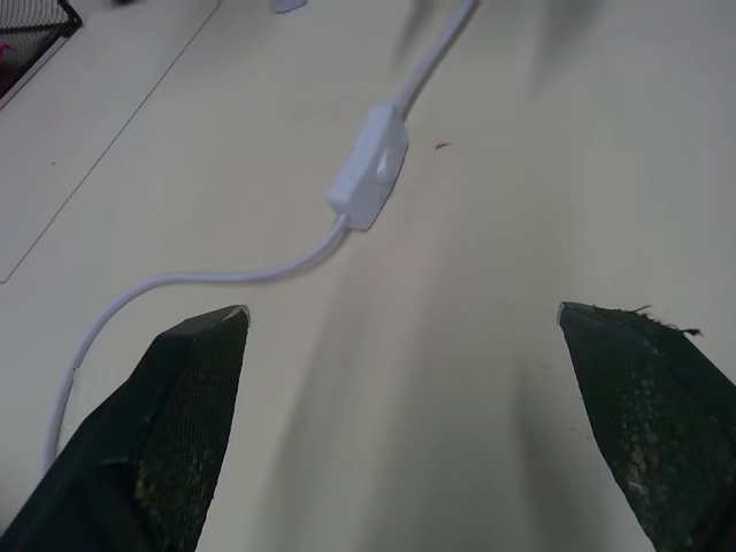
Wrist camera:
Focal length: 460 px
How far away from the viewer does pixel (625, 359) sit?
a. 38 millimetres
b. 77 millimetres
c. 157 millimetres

b

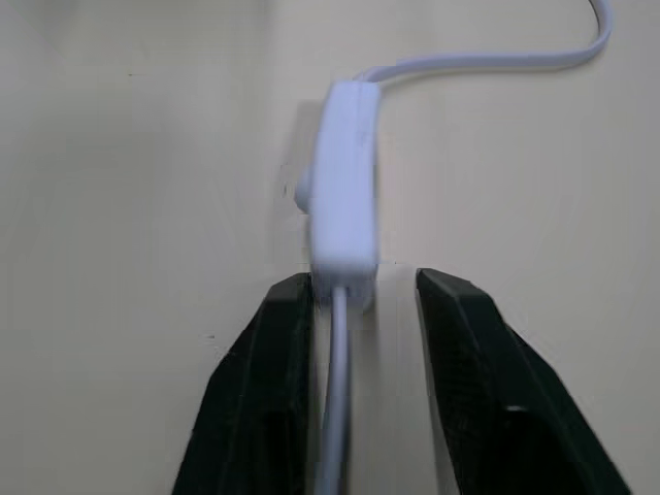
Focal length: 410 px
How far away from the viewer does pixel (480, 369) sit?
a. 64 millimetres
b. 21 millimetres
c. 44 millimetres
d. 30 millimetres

a

